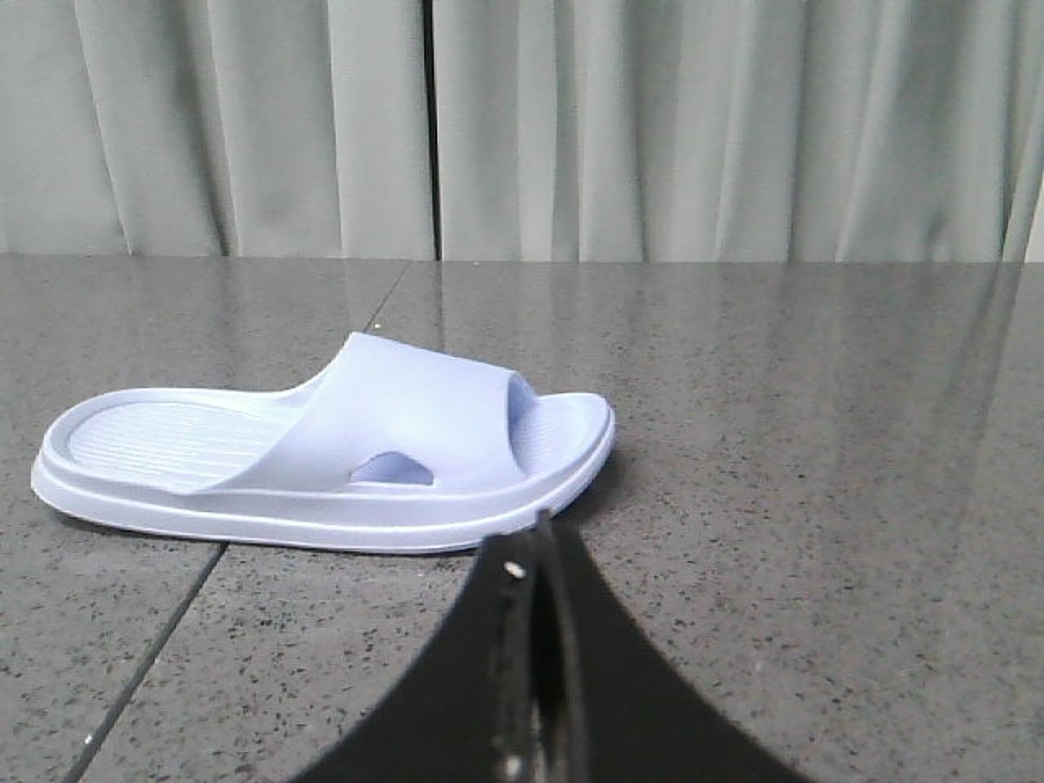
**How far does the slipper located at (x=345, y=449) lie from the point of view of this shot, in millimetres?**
300 mm.

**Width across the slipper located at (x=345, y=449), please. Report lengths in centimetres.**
7.3 cm.

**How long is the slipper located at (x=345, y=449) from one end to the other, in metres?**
0.230 m.

